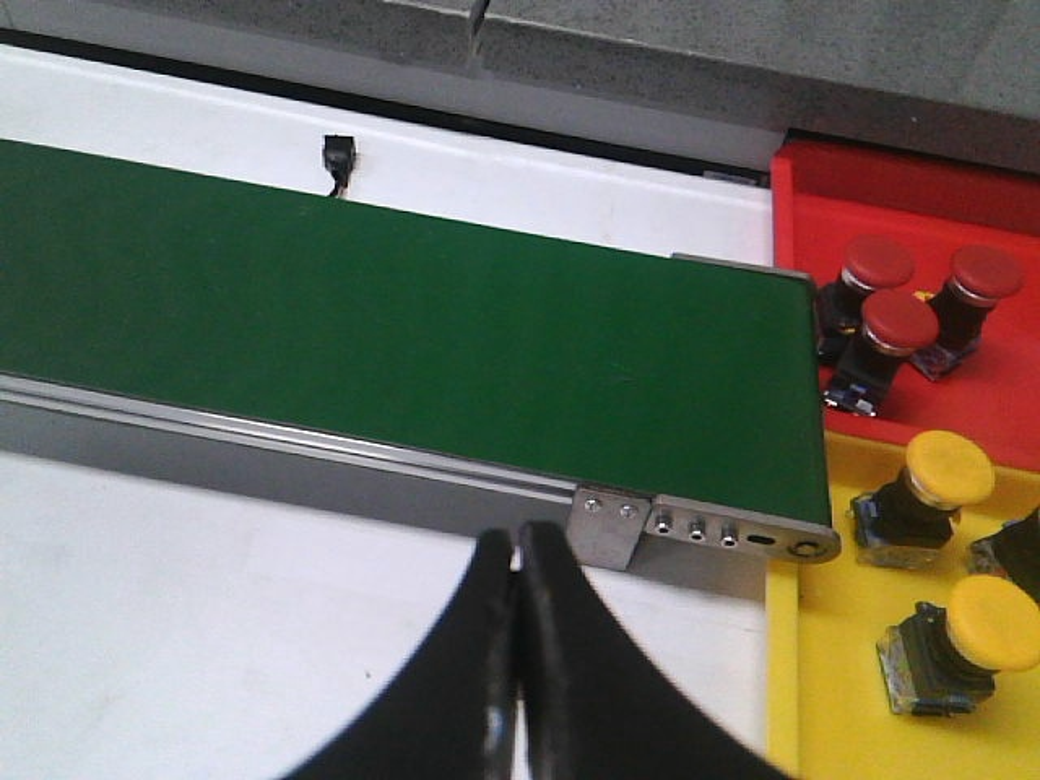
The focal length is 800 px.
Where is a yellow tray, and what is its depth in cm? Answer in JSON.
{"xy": [832, 723], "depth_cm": 35.4}
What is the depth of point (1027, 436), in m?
0.460
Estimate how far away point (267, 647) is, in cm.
36.0
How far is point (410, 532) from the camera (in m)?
0.400
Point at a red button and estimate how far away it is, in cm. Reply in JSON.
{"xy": [904, 324], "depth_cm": 40.3}
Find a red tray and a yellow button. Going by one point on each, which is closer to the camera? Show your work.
Red tray: at (836, 190), depth ≈ 57.3 cm
Yellow button: at (992, 616), depth ≈ 31.0 cm
Depths: 31.0 < 57.3
Answer: yellow button
